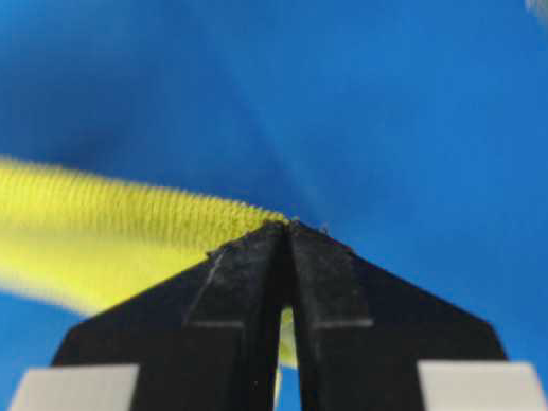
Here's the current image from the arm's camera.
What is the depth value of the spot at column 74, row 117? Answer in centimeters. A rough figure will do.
That's 37 cm.

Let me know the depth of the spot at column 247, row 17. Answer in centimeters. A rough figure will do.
It's 38 cm away.

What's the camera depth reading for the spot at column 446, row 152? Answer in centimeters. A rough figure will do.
The spot at column 446, row 152 sits about 35 cm away.

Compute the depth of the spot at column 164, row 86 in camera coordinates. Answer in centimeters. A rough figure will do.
Estimated at 37 cm.

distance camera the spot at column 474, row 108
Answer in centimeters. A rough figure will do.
Its depth is about 36 cm.

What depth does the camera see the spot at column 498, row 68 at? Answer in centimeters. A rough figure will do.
About 37 cm from the camera.

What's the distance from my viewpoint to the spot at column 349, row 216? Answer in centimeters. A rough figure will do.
Close to 34 cm.

